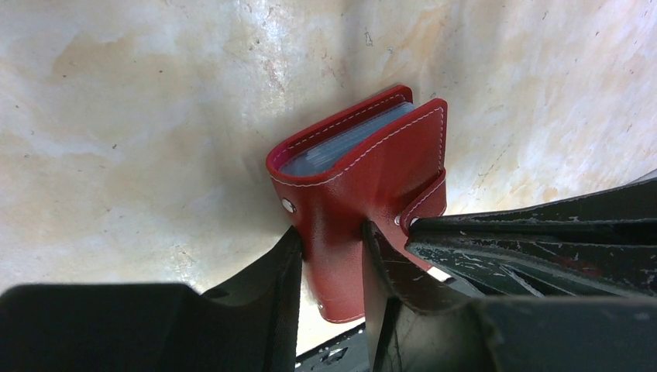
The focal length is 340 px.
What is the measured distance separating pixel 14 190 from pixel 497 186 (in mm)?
242

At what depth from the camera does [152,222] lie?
0.378ft

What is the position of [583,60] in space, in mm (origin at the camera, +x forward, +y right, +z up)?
(208, 156, 79)

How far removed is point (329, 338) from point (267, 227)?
0.360 ft

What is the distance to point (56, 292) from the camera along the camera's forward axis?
1.29 inches

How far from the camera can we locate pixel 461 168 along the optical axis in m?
0.196

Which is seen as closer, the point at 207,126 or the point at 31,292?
the point at 31,292

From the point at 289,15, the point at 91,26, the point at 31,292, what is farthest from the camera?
the point at 289,15

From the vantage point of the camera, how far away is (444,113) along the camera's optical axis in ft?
0.441

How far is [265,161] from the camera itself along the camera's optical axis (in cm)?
12.6

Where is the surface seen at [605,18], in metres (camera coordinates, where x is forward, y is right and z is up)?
(0.197, 0.162, 0.100)

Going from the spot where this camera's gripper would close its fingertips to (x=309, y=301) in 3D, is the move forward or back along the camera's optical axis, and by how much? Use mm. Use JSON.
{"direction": "forward", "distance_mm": 34}

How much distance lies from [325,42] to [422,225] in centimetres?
8.0

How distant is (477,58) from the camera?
158 mm

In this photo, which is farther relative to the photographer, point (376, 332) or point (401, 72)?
point (401, 72)

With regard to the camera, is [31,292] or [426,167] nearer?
[31,292]

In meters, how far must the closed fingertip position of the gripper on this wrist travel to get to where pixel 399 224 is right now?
0.031

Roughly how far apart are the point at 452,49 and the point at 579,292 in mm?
137

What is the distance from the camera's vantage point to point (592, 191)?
0.335 meters

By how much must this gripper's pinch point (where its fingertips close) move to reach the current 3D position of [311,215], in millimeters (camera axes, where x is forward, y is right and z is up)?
(-27, -8, 9)

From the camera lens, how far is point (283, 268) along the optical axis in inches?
3.63

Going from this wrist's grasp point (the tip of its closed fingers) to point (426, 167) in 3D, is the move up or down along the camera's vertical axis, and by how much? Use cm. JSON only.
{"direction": "up", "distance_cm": 2.8}

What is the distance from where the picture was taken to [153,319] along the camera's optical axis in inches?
1.23

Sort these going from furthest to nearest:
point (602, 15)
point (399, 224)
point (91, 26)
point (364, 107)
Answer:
point (602, 15), point (399, 224), point (364, 107), point (91, 26)

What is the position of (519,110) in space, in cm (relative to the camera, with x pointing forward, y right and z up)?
(19.8, 11.0, 4.5)

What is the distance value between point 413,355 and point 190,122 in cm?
9.1

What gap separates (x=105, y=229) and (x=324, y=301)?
99mm
